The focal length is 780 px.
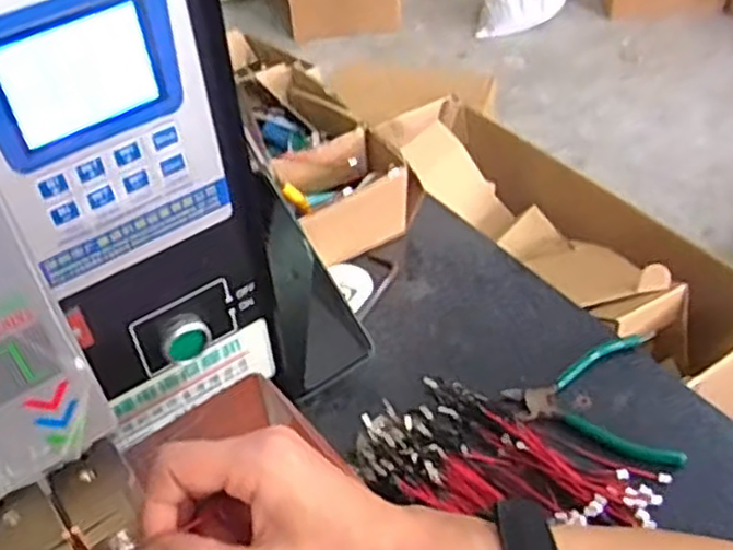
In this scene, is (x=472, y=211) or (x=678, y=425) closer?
(x=678, y=425)

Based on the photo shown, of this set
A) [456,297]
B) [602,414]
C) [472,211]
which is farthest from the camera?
[472,211]

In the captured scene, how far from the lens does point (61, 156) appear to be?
1.151ft

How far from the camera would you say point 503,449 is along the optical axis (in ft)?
1.79

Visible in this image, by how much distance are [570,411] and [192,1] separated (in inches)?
14.74

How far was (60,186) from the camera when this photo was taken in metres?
0.36

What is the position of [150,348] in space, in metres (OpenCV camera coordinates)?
(-0.124, 0.043, 0.449)

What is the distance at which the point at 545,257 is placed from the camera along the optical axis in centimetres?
128.6

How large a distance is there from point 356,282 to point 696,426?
28.9 cm

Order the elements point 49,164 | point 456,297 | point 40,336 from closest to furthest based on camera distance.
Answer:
point 40,336 < point 49,164 < point 456,297

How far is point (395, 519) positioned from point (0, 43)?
24.7 cm

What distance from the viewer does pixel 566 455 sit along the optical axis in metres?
0.54

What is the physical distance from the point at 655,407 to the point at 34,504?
0.44 meters

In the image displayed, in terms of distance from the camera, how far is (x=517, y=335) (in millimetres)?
632

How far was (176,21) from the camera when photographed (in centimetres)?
35.2

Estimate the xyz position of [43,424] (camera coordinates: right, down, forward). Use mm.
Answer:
(-109, 51, 260)

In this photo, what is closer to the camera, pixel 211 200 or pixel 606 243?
pixel 211 200

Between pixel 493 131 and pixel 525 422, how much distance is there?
98.6 centimetres

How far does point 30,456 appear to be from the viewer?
264 mm

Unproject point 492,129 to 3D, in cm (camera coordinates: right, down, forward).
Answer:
(23.0, -26.3, 147.1)

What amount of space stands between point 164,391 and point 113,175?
0.16 metres

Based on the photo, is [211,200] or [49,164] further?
[211,200]

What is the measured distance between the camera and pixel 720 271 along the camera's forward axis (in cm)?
110.6
